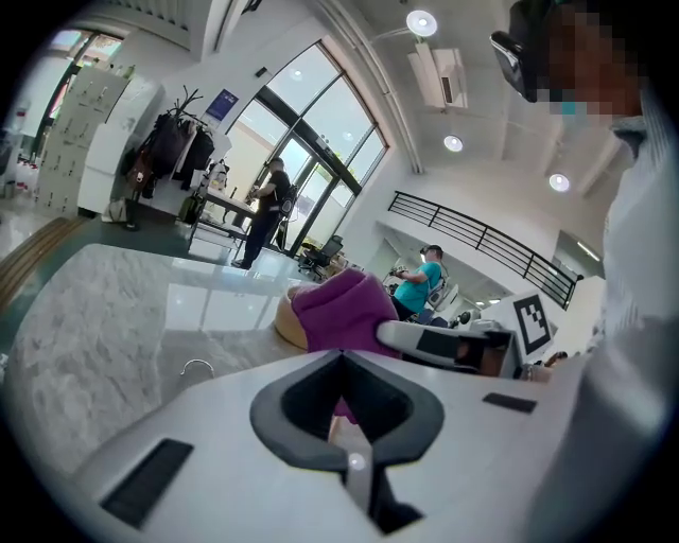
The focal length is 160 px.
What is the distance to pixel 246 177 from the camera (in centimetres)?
247.2

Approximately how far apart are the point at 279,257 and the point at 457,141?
538.3 centimetres

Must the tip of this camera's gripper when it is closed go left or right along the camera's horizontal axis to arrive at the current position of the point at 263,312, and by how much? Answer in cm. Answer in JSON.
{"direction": "left", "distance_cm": 20.4}

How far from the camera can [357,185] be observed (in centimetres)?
413.8

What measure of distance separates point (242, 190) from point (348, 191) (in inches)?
107.98

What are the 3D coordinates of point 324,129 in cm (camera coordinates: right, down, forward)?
(-30.2, -308.4, 282.7)

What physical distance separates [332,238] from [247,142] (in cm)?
264.9

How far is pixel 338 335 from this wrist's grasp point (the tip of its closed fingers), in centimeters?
4.2

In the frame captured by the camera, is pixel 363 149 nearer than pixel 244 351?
No

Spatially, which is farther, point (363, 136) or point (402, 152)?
point (402, 152)

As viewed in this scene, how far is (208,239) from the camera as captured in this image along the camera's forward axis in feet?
6.73

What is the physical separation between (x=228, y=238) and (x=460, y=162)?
22.290 ft

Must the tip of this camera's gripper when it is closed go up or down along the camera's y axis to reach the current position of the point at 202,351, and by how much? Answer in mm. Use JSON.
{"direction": "down", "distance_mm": 77}

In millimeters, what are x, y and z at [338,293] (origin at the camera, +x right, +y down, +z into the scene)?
(1, 22, 153)

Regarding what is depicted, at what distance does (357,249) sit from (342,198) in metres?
1.68

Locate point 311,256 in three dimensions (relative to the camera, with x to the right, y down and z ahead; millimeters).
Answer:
(-603, -333, 3592)

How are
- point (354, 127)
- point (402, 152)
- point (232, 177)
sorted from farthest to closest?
point (402, 152) > point (354, 127) > point (232, 177)

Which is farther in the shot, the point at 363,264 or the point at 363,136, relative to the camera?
the point at 363,264

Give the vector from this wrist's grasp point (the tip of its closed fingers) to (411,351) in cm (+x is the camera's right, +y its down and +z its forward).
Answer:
(5.9, 2.0, 2.0)

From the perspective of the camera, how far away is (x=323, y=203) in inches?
149.34

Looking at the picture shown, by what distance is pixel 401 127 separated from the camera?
3.33m

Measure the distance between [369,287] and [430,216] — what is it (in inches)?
205.58

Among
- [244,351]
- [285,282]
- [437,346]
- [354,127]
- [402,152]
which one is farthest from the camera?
[402,152]

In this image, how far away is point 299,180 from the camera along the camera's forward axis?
3.16 meters

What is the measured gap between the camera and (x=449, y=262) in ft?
13.93

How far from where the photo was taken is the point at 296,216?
3.59 metres

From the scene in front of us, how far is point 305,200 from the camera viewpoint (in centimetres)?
351.4
